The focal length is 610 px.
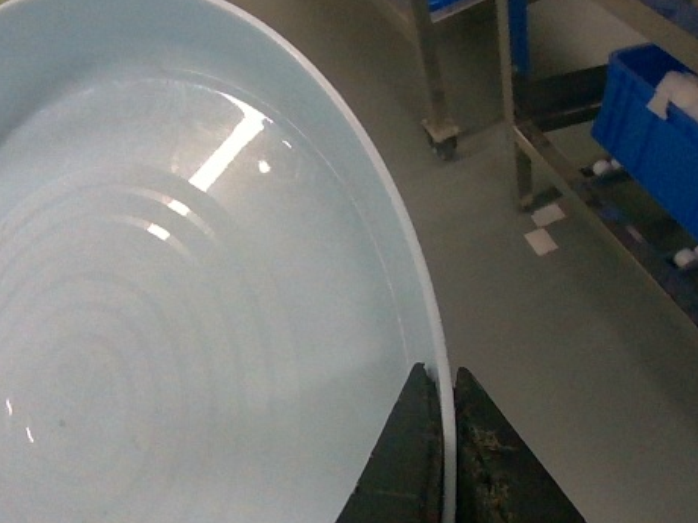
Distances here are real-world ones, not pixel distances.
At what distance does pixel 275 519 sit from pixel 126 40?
0.104m

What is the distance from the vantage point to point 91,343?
141 mm

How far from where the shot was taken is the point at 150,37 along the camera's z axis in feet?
0.427

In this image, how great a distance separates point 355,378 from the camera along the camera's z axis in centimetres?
11.1

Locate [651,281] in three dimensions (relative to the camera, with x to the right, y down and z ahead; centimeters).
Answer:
(47.3, 3.1, 92.2)

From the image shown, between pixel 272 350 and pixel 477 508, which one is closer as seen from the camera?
pixel 477 508

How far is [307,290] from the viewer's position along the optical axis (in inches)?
4.63

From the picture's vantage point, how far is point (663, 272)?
36.10 inches

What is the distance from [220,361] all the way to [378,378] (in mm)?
36

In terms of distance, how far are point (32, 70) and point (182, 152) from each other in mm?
44

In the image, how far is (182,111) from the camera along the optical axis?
13.5cm

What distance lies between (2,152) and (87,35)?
0.041 metres

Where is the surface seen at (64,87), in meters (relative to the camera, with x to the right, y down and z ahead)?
(-0.067, -0.042, 0.147)

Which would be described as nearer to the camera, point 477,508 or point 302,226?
point 477,508

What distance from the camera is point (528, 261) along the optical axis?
131.4 cm

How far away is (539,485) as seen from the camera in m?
0.072

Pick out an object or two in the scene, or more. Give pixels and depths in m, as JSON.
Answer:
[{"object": "shelf", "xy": [677, 38], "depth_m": 0.628}]

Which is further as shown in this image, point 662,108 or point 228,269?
point 662,108
